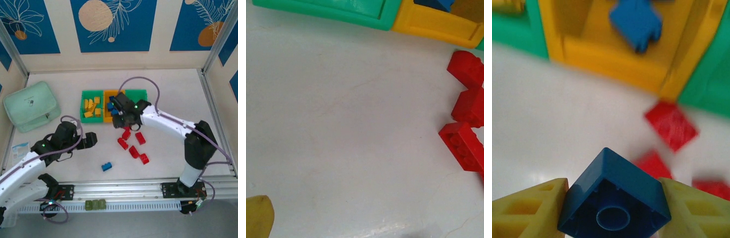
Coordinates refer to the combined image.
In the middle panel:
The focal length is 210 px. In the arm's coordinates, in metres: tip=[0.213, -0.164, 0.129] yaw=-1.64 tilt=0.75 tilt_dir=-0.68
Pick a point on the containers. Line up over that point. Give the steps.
Containers: pixel (435, 26)
Where the gripper would land: (319, 181)
Error right in the picture ≈ 0.106 m
Error up in the picture ≈ 0.157 m
Picture right, in the arm's axes = (cos(yaw), sin(yaw)) = (cos(-1.64), sin(-1.64)) = (-0.069, -0.998)
Picture up, in the arm's axes = (-sin(yaw), cos(yaw)) = (0.998, -0.069)
Move = error right · picture right + error up · picture up = 0.106 · (-0.069, -0.998) + 0.157 · (0.998, -0.069) = (0.149, -0.117) m
Goal = tip + move = (0.213, -0.164) + (0.149, -0.117) = (0.362, -0.281) m
Distance to move = √(0.149² + (-0.117)²) = 0.189 m
Lined up before the move (within 0.02 m)? 0.189 ≥ 0.02, so no
